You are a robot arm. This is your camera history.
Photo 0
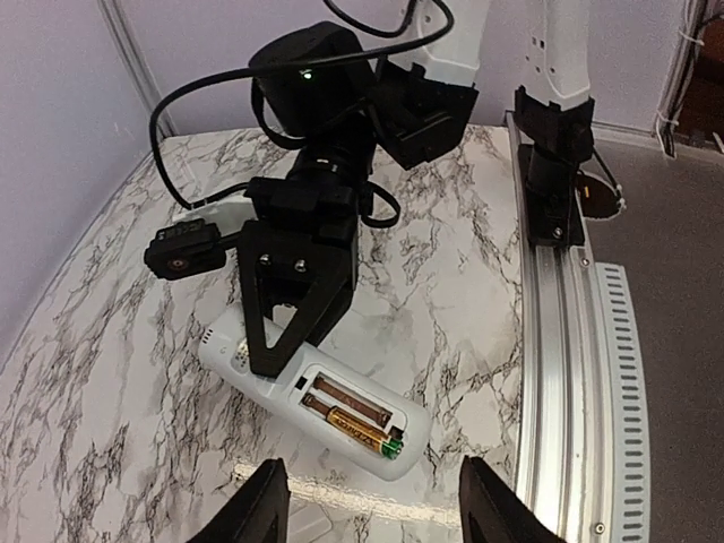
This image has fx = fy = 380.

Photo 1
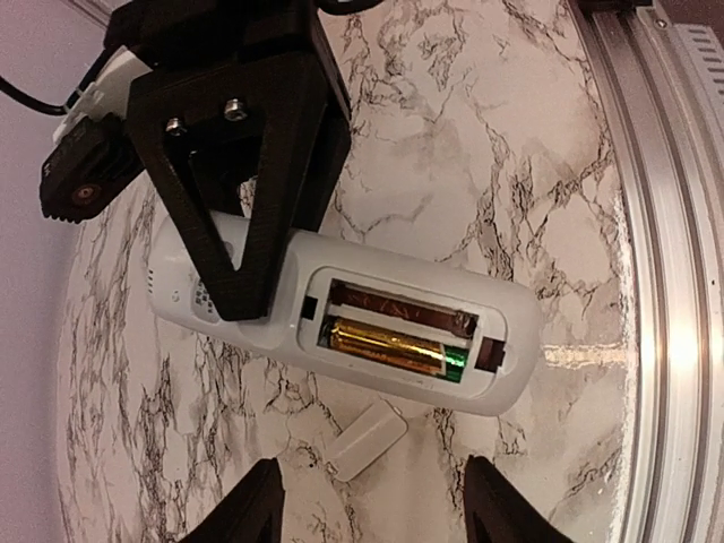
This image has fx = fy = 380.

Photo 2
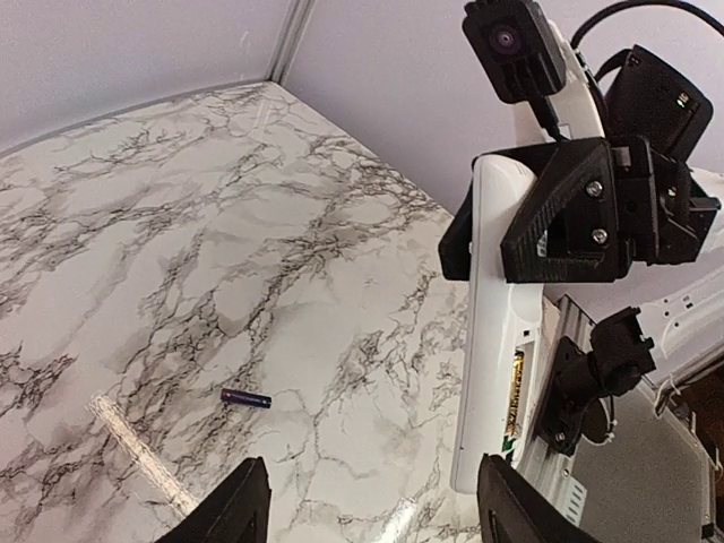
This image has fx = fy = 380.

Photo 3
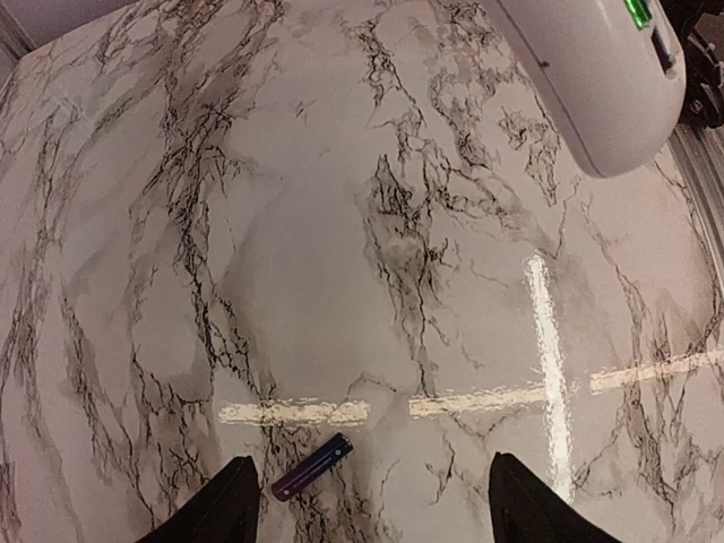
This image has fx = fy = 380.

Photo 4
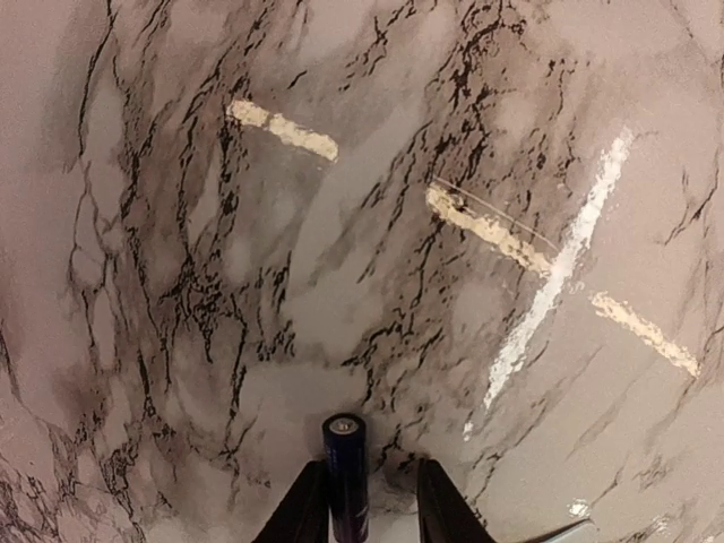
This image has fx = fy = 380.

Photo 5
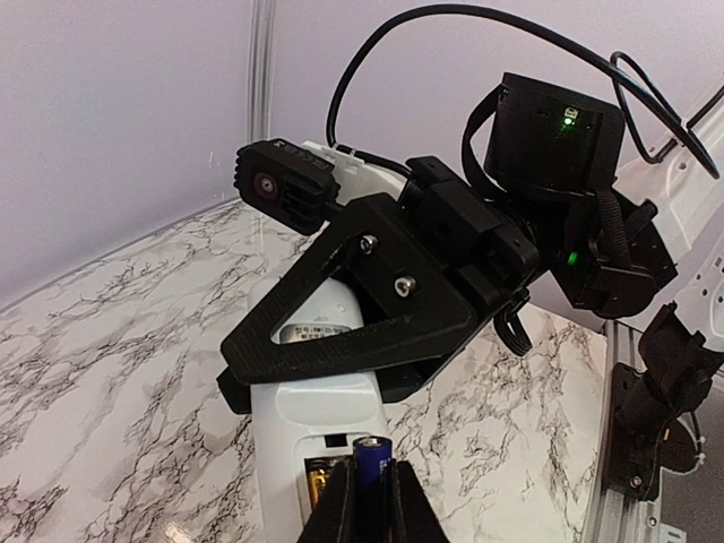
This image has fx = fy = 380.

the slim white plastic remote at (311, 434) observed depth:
11 cm.
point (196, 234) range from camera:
59 cm.
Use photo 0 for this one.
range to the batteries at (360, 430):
18 cm.
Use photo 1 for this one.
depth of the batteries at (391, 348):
11 cm.
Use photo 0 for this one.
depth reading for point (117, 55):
58 cm.
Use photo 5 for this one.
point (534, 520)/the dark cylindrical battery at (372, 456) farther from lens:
Point (534, 520).
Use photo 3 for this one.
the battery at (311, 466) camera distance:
16 cm.
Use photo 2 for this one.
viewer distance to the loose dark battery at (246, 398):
30 cm.
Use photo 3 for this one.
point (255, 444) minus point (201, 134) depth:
-6 cm.
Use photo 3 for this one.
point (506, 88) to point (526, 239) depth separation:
3 cm.
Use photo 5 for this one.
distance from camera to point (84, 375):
32 cm.
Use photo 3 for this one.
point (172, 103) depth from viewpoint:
24 cm.
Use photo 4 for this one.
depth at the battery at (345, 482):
9 cm.
